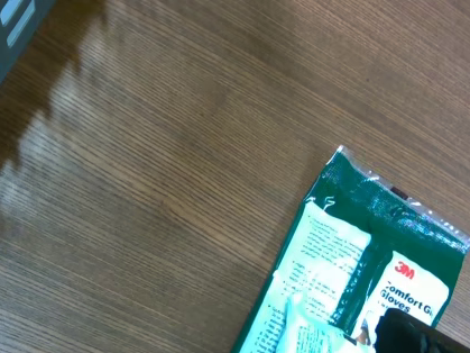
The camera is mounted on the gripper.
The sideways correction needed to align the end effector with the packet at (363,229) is 126 mm right.
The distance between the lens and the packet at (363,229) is 258 mm.
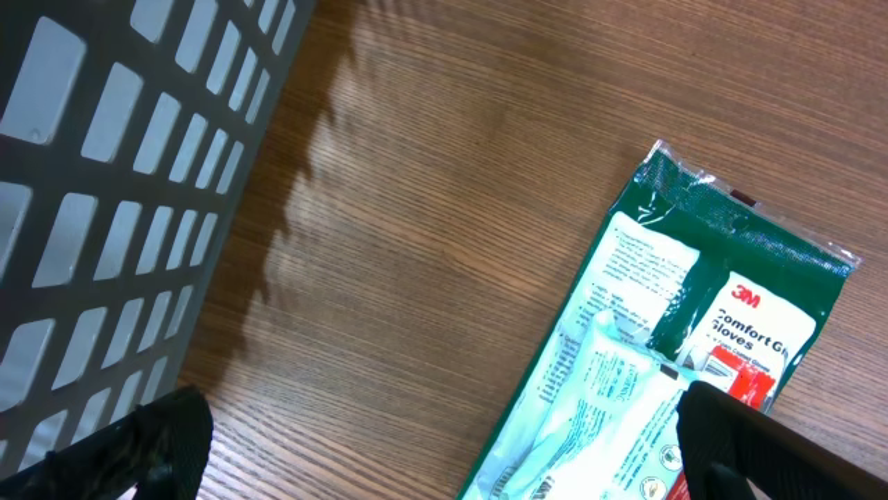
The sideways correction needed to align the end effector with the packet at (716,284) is 153 mm right.
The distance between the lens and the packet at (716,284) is 251 mm.
